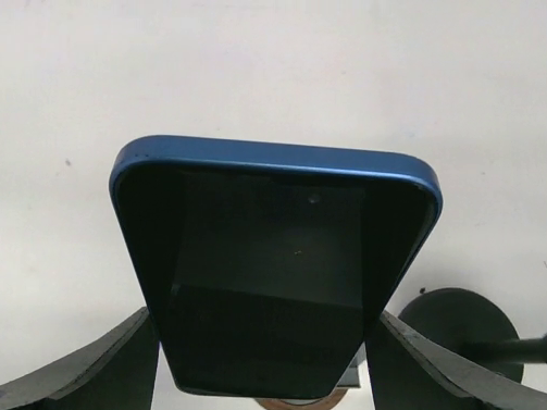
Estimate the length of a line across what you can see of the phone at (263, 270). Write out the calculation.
Actual size ≈ 7.1 cm
Opposite edges: (133, 261), (400, 281)
Apparent size = sqrt((400 - 133)^2 + (281 - 261)^2) = 268 px
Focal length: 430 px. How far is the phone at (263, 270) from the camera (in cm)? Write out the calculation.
Distance = focal length * actual size / apparent size = 430 * 7.1 / 268 = 11.4 cm
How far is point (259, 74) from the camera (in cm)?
40.9
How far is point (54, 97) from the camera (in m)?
0.384
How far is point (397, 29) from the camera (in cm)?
43.7
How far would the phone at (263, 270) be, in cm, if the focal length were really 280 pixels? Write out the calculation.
Distance = focal length * actual size / apparent size = 280 * 7.1 / 268 = 7.4 cm
